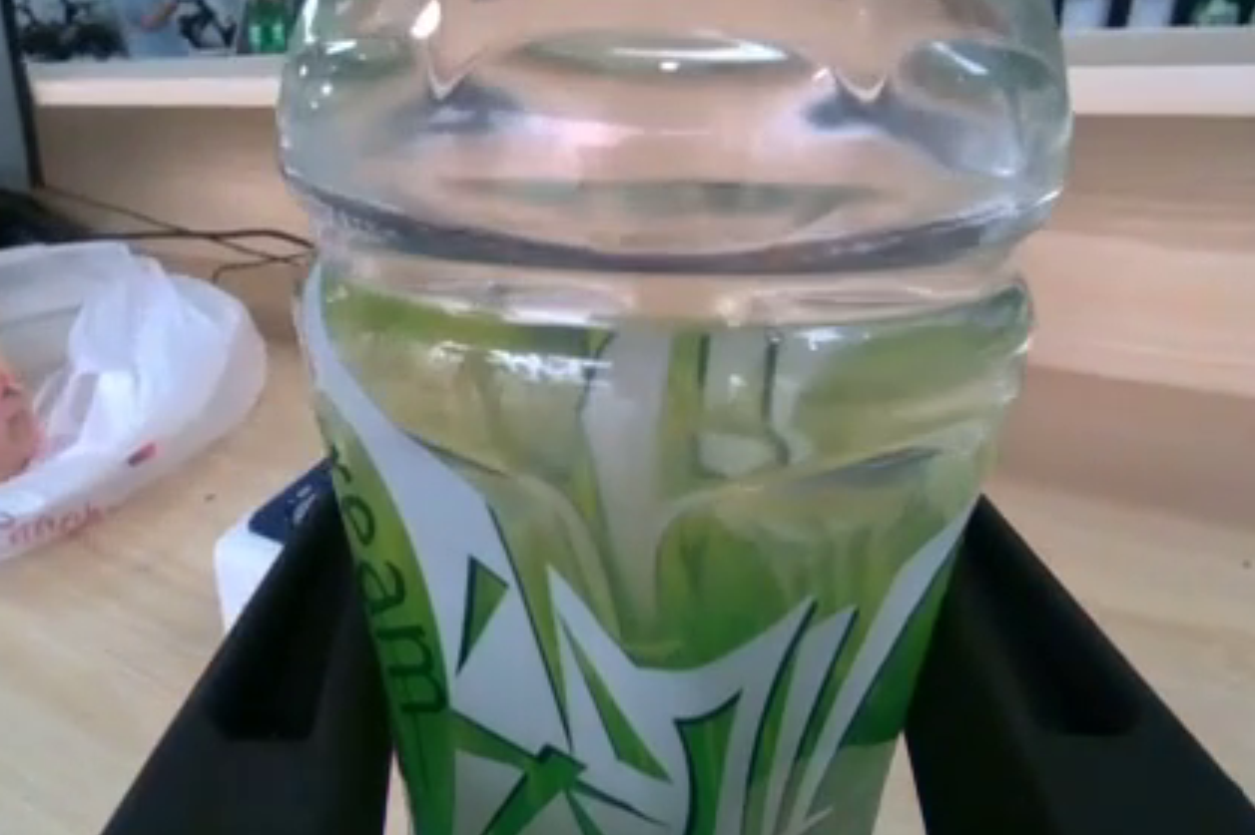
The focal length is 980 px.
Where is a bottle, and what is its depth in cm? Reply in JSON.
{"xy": [681, 543], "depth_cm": 7.5}
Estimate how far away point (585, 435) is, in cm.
7.2
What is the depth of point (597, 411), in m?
0.071
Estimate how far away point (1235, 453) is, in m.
0.457
